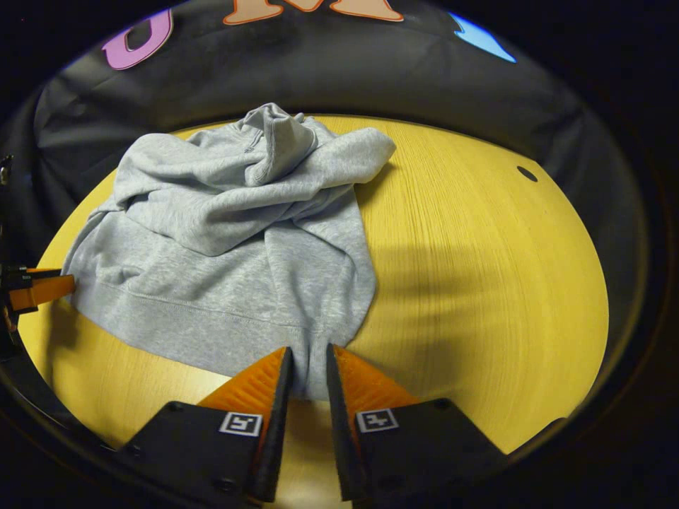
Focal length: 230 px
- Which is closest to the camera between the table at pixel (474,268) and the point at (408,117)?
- It's the table at pixel (474,268).
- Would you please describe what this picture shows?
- A gripper with orange and black fingers is at the edge of a crumpled grey garment on a yellow wood-grain table, with another orange-tipped tool at the left and a dark covering with colourful letters behind.
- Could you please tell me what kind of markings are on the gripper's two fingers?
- Each finger has a small square black-and-white marker that looks like a printed code.
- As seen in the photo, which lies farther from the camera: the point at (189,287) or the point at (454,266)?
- Farther: the point at (454,266)
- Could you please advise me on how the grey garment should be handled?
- Please grip the fabric gently by its edge and lift it slowly so that the folds can open without snagging.
